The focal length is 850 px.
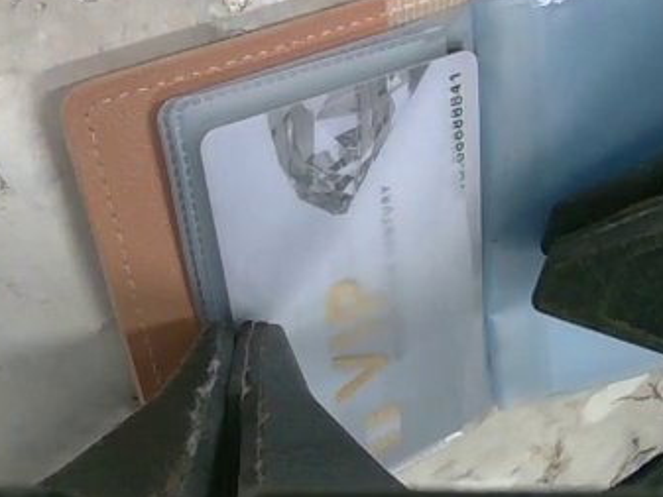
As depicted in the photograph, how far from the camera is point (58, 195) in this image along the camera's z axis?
134 millimetres

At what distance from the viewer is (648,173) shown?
16.4 centimetres

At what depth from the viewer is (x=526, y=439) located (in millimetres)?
219

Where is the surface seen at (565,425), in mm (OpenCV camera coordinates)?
(61, 46, 226)

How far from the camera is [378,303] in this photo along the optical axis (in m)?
0.167

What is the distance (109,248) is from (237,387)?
0.124 feet

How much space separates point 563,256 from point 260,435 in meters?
0.083

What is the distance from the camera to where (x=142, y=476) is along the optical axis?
8.0 centimetres

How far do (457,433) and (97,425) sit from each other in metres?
0.083

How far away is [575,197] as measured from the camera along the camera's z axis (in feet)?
0.564

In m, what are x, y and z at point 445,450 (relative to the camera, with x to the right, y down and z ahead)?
(0.027, 0.048, 0.205)

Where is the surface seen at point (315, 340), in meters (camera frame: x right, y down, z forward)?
(-0.003, 0.017, 0.161)

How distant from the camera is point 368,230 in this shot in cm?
16.0

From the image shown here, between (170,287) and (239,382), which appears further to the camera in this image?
(170,287)

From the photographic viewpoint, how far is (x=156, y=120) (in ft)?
0.438

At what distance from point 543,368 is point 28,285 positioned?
0.379 ft

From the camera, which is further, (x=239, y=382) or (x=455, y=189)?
(x=455, y=189)

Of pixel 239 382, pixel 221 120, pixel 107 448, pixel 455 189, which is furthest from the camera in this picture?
pixel 455 189

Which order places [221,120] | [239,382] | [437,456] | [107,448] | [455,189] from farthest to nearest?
[437,456]
[455,189]
[221,120]
[239,382]
[107,448]

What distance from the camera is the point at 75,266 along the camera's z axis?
0.139m

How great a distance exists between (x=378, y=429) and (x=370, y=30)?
8.1 cm

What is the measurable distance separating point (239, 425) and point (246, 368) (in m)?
0.017
